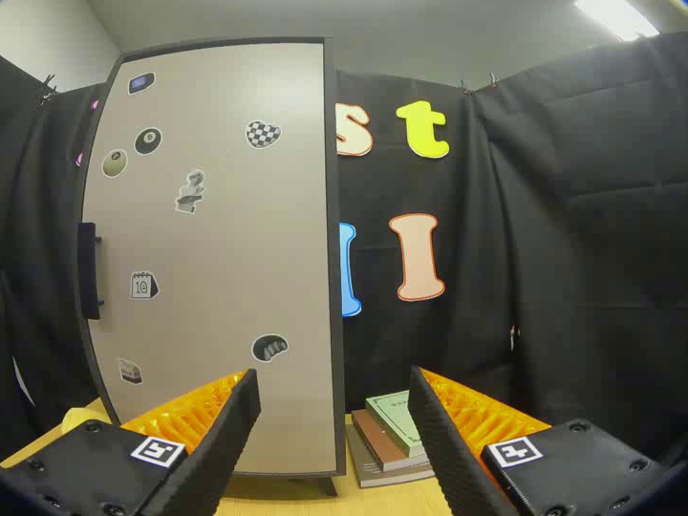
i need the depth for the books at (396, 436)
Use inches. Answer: Roughly 21.6 inches.
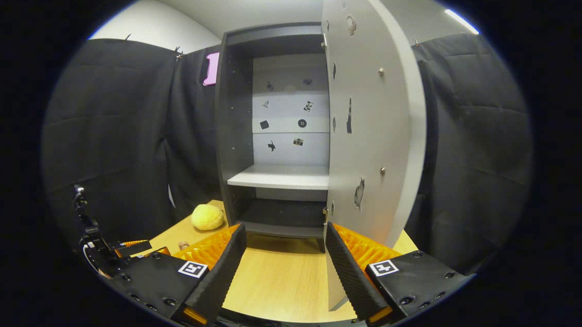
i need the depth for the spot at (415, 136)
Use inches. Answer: Roughly 3.3 inches.
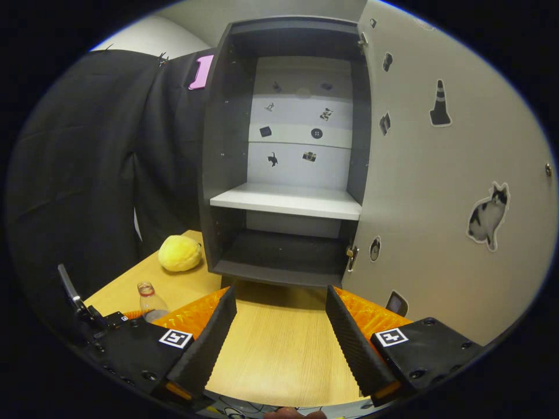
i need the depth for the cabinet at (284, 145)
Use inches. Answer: Roughly 25.2 inches.
